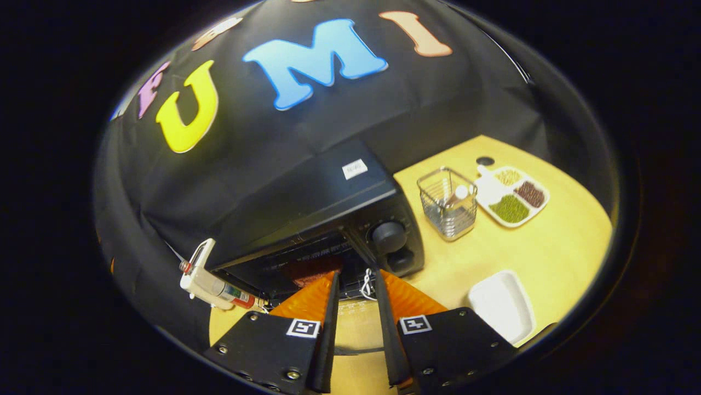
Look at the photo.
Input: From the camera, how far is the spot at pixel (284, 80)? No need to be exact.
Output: approximately 33 cm
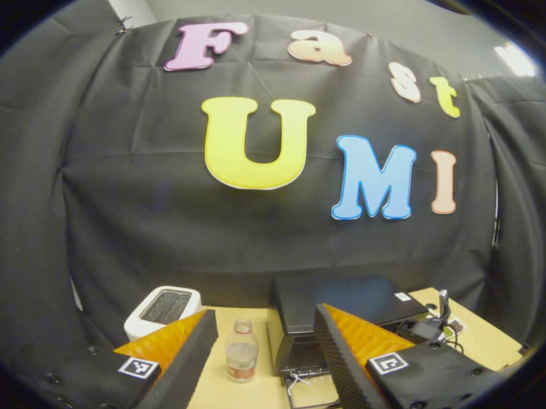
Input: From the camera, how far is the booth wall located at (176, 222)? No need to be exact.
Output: approximately 62 cm
